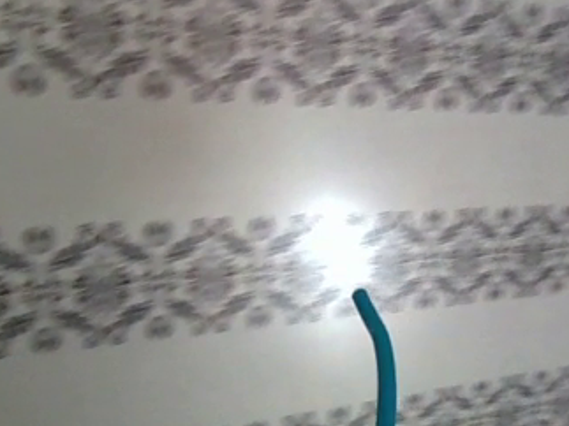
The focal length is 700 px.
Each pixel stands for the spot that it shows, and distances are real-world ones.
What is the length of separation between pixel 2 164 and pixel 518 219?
1.068ft

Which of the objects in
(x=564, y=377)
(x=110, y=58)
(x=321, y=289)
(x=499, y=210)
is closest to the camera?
(x=110, y=58)

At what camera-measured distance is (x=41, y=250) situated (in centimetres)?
36.9

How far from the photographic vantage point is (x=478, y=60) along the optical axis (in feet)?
1.428

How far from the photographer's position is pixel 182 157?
384 mm

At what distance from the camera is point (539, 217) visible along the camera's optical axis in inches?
19.03

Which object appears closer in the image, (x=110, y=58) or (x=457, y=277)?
(x=110, y=58)

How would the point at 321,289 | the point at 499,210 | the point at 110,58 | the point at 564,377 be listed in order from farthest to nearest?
the point at 564,377 → the point at 499,210 → the point at 321,289 → the point at 110,58

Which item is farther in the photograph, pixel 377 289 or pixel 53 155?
pixel 377 289

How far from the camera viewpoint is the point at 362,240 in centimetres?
43.6

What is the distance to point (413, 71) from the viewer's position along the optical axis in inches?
16.57

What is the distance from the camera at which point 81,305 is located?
1.254 ft

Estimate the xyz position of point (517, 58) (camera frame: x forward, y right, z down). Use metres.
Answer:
(0.445, 0.151, -0.100)

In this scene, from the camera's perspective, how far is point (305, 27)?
393 mm

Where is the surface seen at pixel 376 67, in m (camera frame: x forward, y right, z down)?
(0.413, 0.055, -0.085)

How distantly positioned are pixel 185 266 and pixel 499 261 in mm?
223

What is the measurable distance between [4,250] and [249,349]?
148mm

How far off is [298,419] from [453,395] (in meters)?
0.124

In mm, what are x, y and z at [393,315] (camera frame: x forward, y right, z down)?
(458, 74, 69)

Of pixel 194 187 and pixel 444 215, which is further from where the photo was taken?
pixel 444 215

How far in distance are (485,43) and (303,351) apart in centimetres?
22.6

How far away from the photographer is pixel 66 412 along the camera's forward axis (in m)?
0.393

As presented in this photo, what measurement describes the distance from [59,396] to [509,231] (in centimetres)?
30.9
